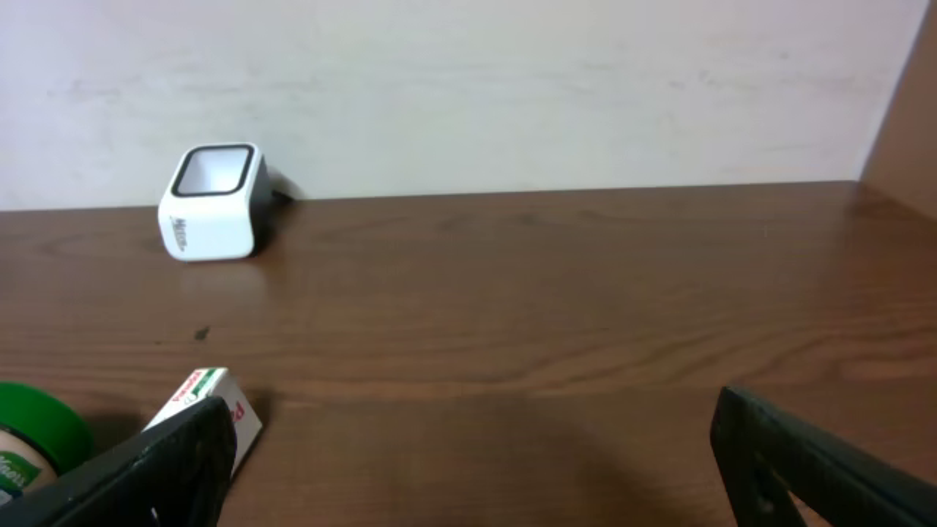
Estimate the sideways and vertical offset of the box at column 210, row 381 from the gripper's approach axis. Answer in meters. left 0.143, down 0.099
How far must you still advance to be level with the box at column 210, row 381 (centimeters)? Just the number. 13.9
